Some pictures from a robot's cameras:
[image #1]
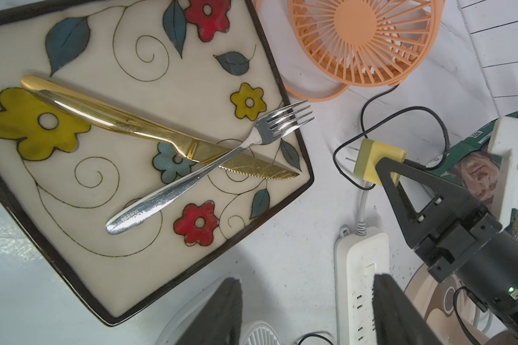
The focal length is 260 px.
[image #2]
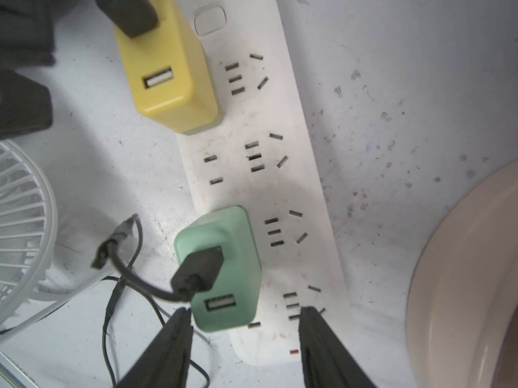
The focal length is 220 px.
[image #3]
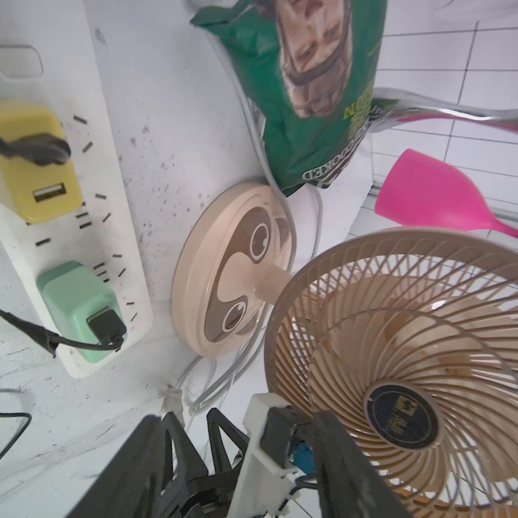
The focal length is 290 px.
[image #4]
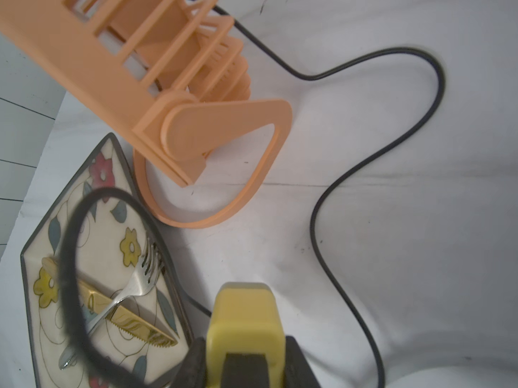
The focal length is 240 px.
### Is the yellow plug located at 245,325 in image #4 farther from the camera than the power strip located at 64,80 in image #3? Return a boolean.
False

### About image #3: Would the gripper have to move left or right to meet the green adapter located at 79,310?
Left

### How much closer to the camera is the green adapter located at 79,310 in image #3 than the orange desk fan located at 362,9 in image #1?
0.037 m

